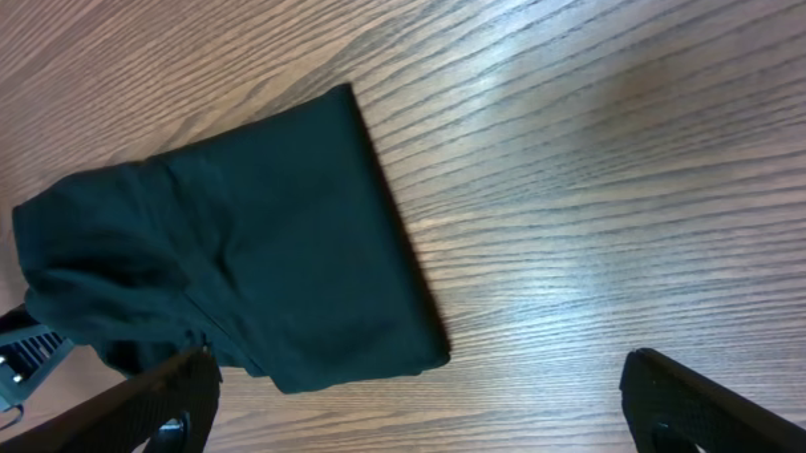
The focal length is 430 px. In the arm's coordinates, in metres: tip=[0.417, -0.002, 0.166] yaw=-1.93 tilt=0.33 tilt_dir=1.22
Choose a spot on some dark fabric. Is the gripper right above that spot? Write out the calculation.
Dark fabric: at (227, 246)
Where the gripper would land: (519, 153)
Offset right in the picture ~ -0.218 m
Offset up in the picture ~ -0.097 m
Picture right, in the arm's axes = (cos(yaw), sin(yaw)) = (cos(-1.93), sin(-1.93)) = (-0.352, -0.936)
Picture up, in the arm's axes = (-sin(yaw), cos(yaw)) = (0.936, -0.352)
Move = offset right * picture right + offset up * picture up = -0.218 * (-0.352, -0.936) + (-0.097) * (0.936, -0.352) = (-0.014, 0.238) m
New position = tip + move = (0.417, -0.002) + (-0.014, 0.238) = (0.403, 0.236) m
Distance to move = sqrt((-0.014)**2 + 0.238**2) = 0.238 m
Lined up (within 0.02 m)? 0.238 >= 0.02, so no
